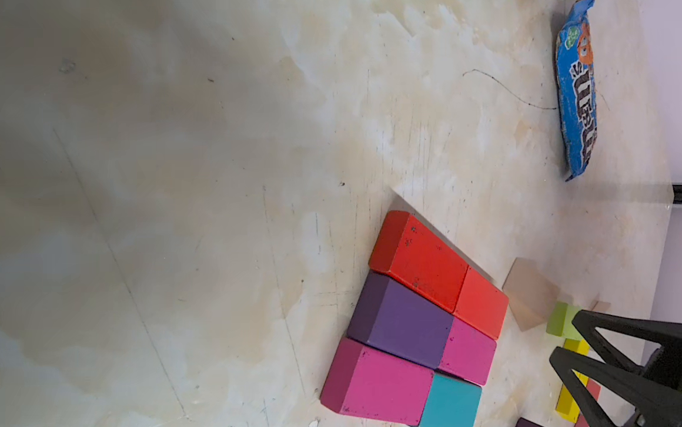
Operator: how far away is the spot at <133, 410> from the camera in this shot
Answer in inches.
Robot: ~5.1 inches.
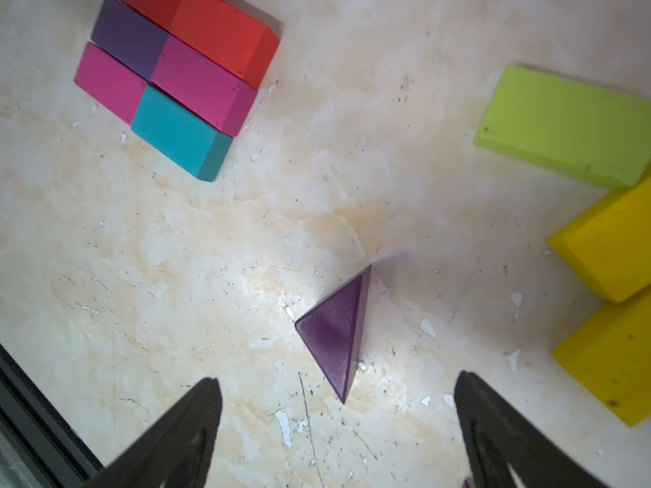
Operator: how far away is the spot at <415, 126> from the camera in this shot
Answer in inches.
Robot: ~5.4 inches.
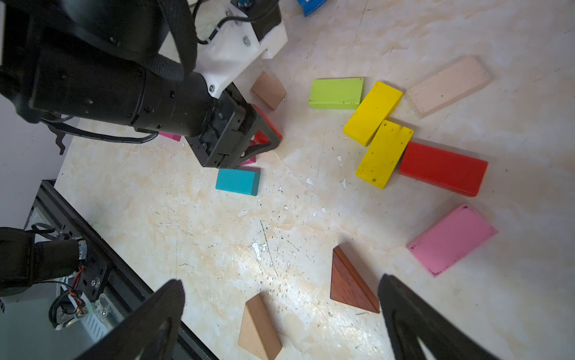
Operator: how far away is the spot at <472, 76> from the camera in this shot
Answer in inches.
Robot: ~7.5 inches.
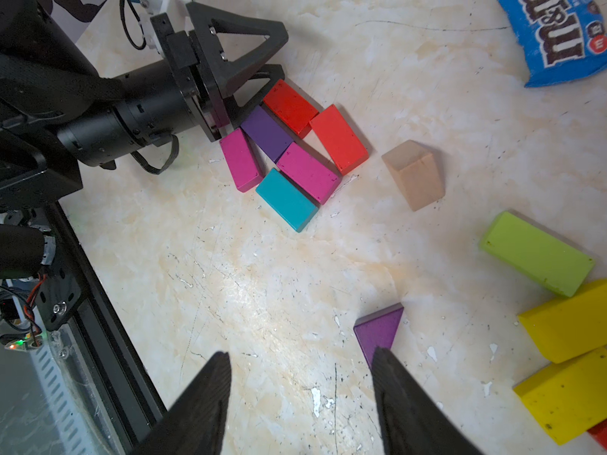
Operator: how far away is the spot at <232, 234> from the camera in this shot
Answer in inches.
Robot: ~10.9 inches.
